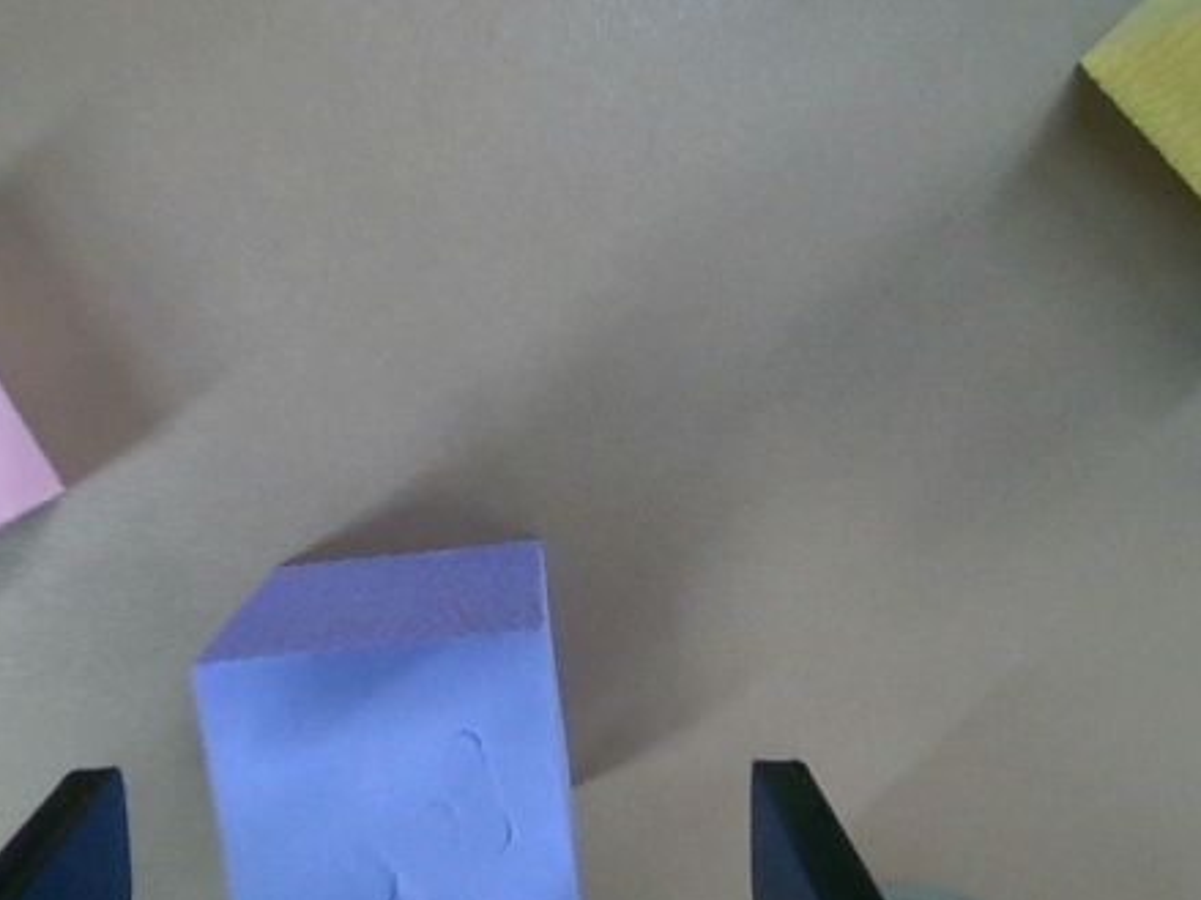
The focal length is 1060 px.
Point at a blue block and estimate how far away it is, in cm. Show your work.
Location: (378, 693)
Opposite edges: (210, 784), (564, 747)
Size in pixels = sqrt((564 - 210)^2 + (784 - 747)^2) = 356 px
Physical size ≈ 5.6 cm
Distance from the camera = focal length * physical size / size in pixels = 1060 * 5.6 / 356 = 16.7 cm
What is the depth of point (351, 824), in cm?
16.8
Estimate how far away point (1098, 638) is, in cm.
23.3
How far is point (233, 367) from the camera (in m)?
0.229
